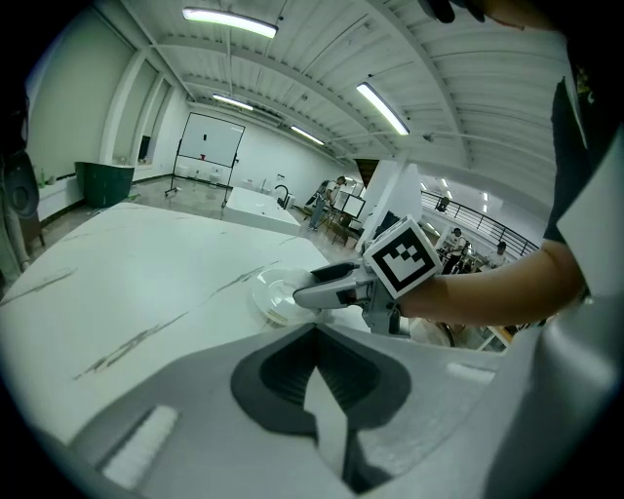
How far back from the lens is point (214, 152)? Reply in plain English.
Point (214, 152) lies at roughly 2.34 m from the camera.
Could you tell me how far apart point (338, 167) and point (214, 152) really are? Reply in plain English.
From point (338, 167) to point (214, 152) it is 4.56 m.
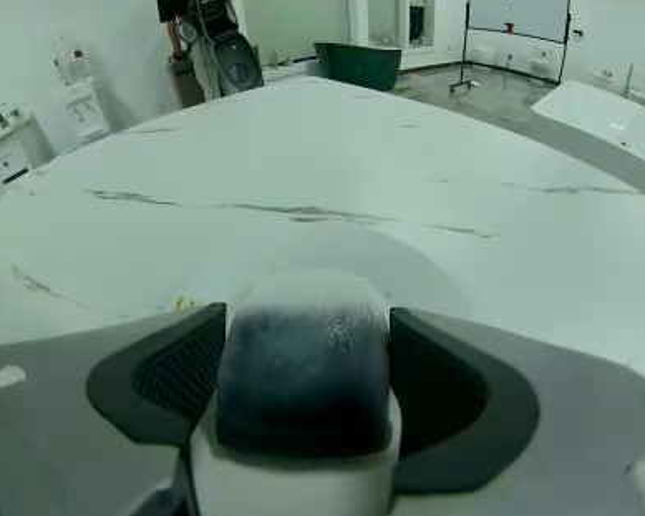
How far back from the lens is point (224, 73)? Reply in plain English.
Point (224, 73) lies at roughly 1.41 m from the camera.
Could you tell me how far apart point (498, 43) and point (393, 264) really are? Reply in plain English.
From point (498, 43) to point (393, 264) it is 5.85 m.
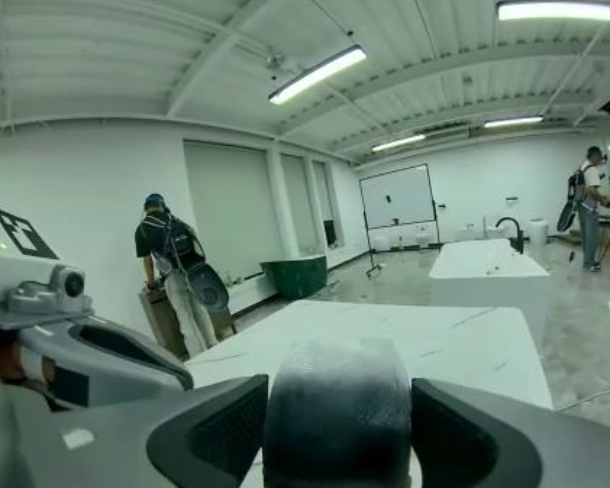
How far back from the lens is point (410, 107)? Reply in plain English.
Point (410, 107) lies at roughly 3.45 m from the camera.
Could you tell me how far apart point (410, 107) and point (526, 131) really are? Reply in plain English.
From point (410, 107) to point (526, 131) it is 2.78 m.
